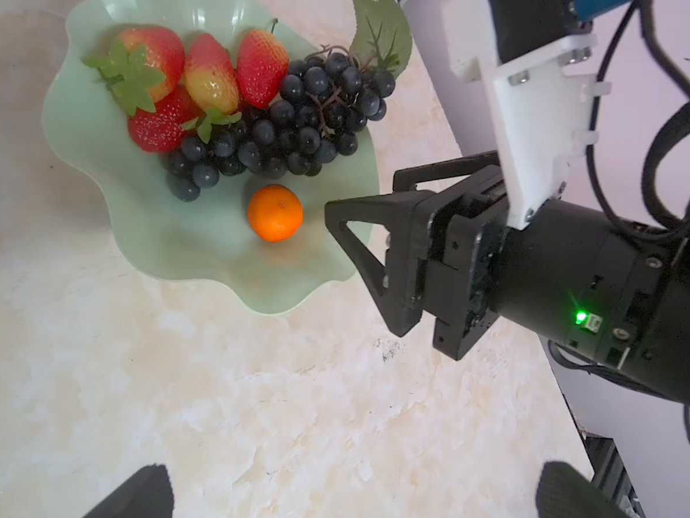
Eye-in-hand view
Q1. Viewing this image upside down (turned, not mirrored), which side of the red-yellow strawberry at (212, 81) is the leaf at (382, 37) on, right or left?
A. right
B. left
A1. B

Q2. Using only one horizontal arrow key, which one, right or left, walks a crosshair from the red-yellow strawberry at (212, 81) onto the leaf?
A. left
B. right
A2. B

